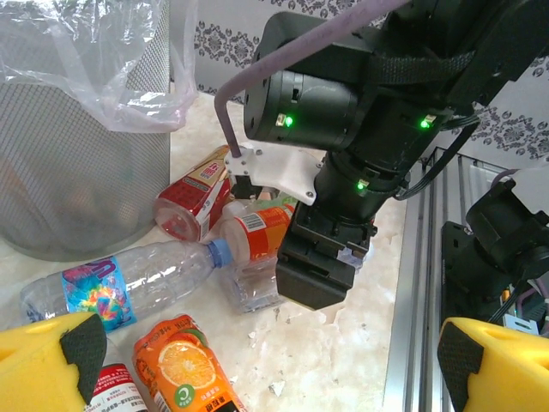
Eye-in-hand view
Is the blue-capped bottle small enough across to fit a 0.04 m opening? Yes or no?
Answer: no
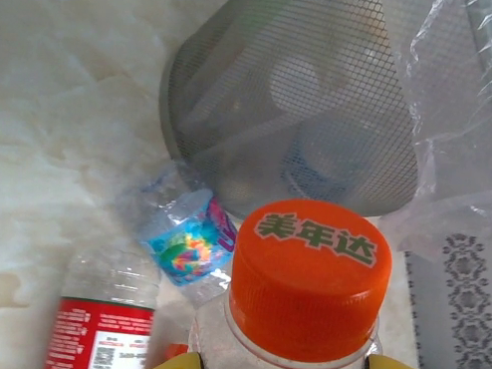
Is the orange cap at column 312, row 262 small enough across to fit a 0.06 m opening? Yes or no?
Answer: yes
